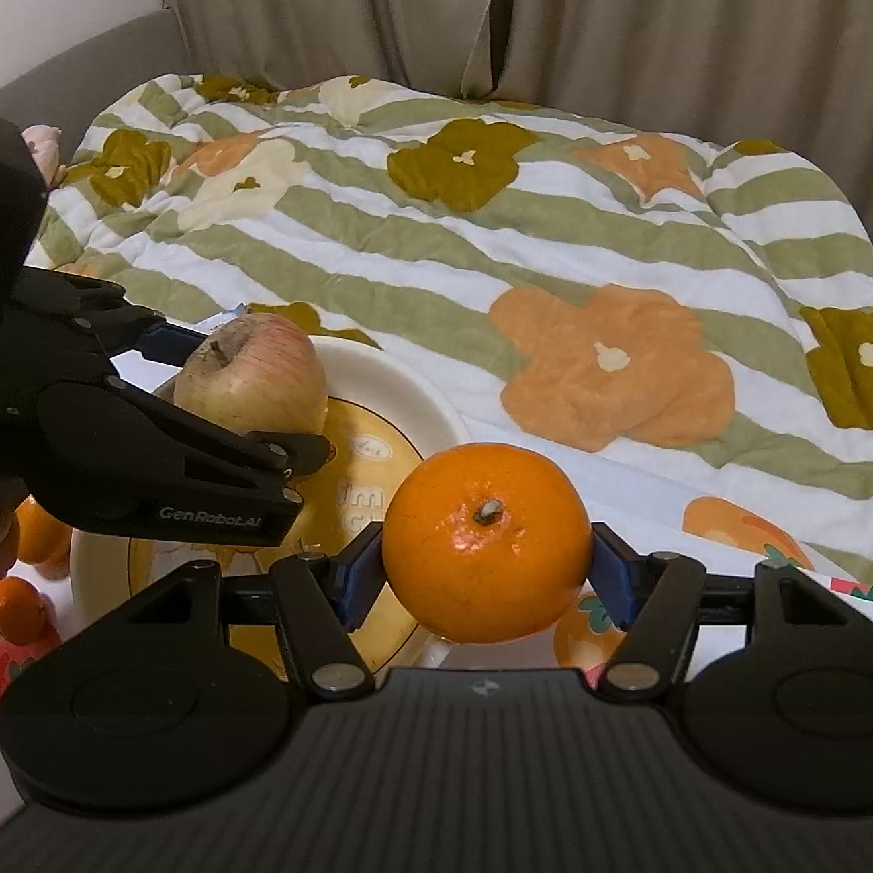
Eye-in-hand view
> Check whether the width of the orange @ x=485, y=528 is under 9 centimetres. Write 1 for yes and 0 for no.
1
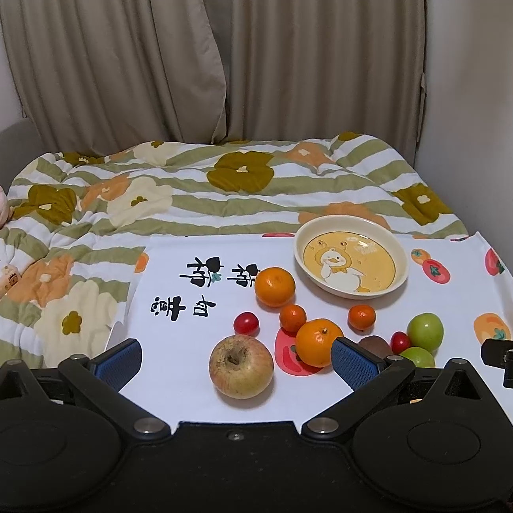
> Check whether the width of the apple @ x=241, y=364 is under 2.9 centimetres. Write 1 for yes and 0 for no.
0
